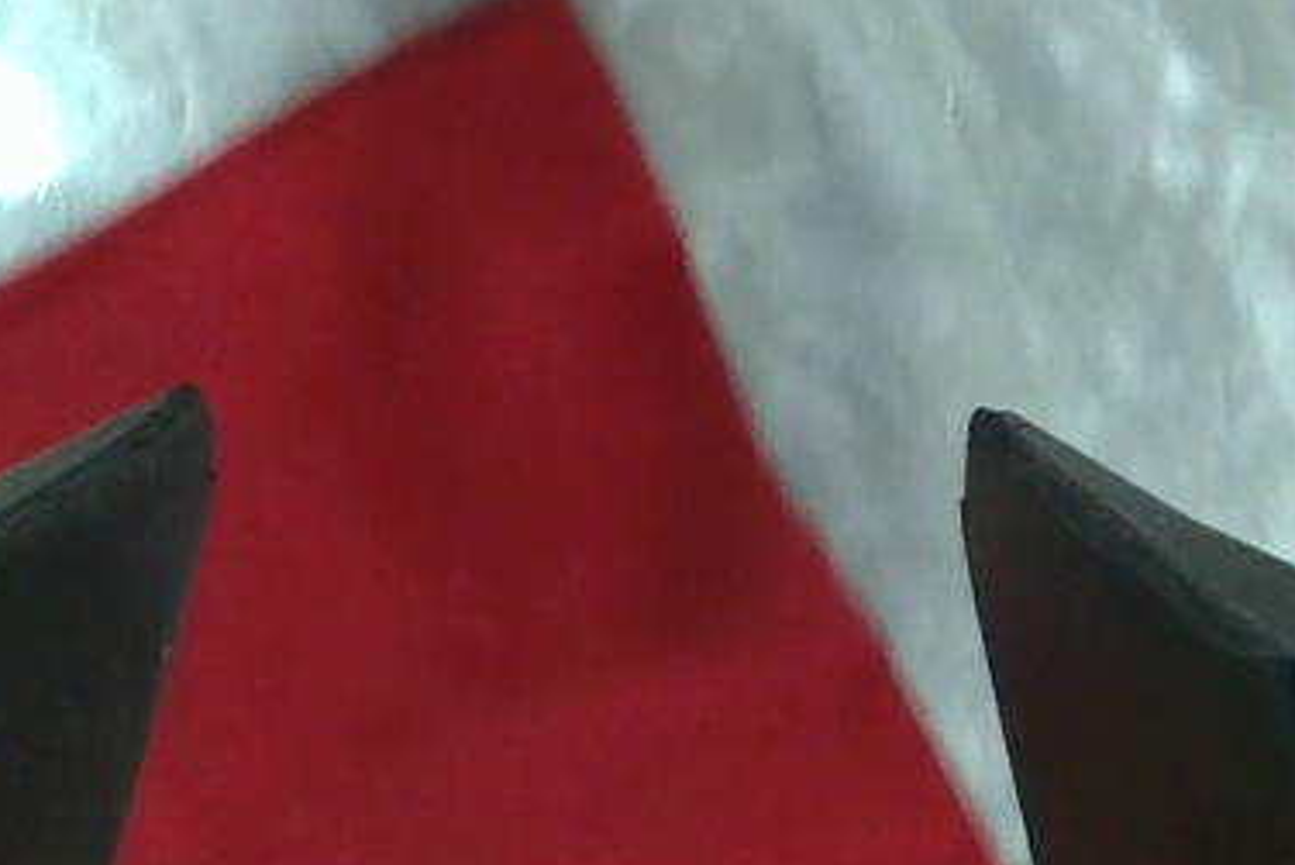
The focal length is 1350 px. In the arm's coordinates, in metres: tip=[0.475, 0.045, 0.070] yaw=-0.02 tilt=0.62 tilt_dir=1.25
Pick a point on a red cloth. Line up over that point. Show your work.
Red cloth: pixel (545, 784)
Spot straight below the gripper: (523, 291)
Error right in the picture: about 0.003 m
Error up in the picture: about -0.089 m
Picture right, in the arm's axes = (cos(yaw), sin(yaw)) = (cos(-0.02), sin(-0.02)) = (1.000, -0.020)
Picture up, in the arm's axes = (-sin(yaw), cos(yaw)) = (0.020, 1.000)
Move = error right * picture right + error up * picture up = 0.003 * (1.000, -0.020) + (-0.089) * (0.020, 1.000) = (0.001, -0.089) m
New position = tip + move = (0.475, 0.045) + (0.001, -0.089) = (0.476, -0.044) m
Length of the move = sqrt(0.001^2 + (-0.089)^2) = 0.089 m
Lined up before moving (within 0.02 m)? 0.089 >= 0.02, so no
